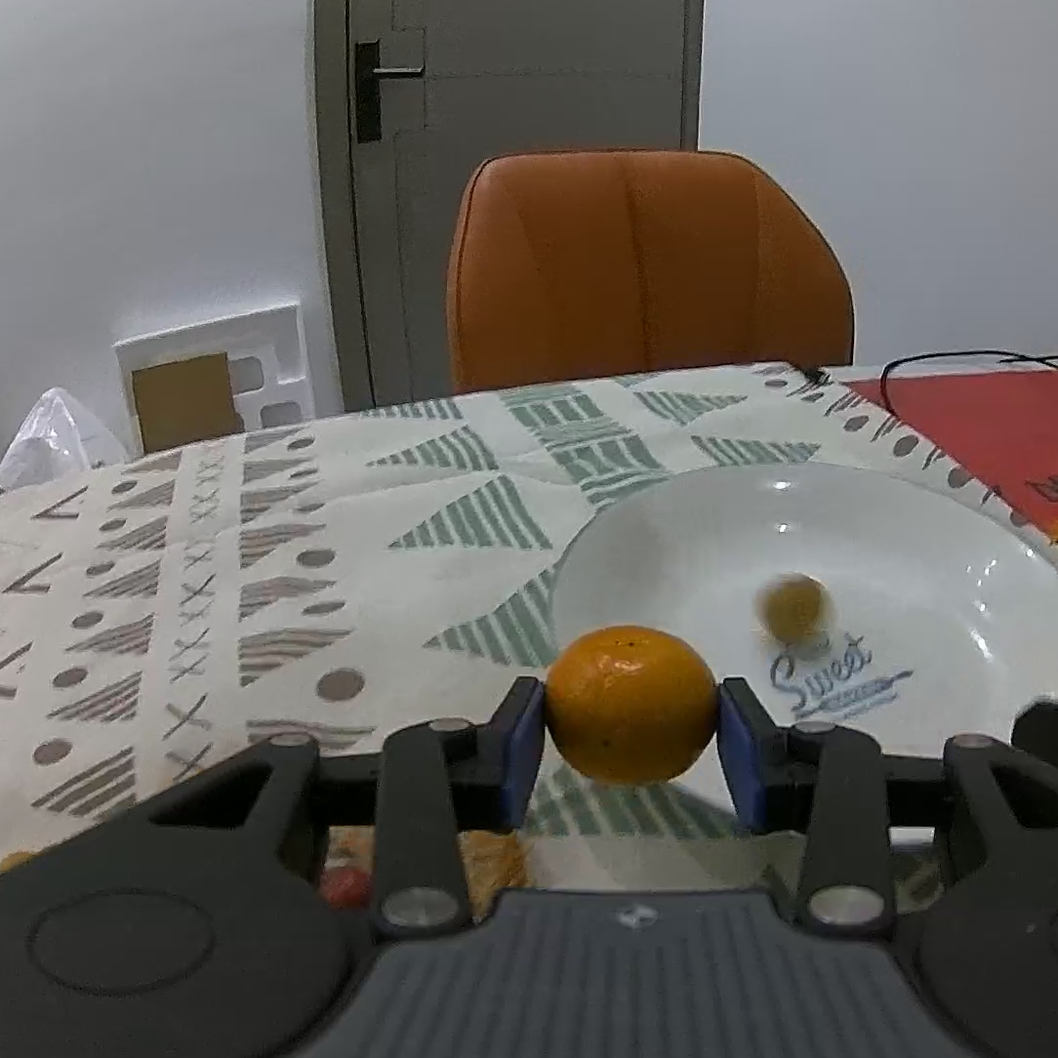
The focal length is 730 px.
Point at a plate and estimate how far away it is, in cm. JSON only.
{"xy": [953, 626], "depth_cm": 28.1}
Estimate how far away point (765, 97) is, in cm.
131.2
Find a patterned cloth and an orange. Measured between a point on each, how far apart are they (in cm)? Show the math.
Patterned cloth: at (91, 638), depth ≈ 26.1 cm
Orange: at (628, 696), depth ≈ 13.5 cm
Gap across the image ≈ 24.8 cm
Depth gap = 26.1 - 13.5 = 12.6 cm
Total distance = √(gap across the image² + depth gap²) = √(24.8² + 12.6²) = 27.8 cm
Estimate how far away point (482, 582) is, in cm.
31.1
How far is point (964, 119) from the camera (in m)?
0.875
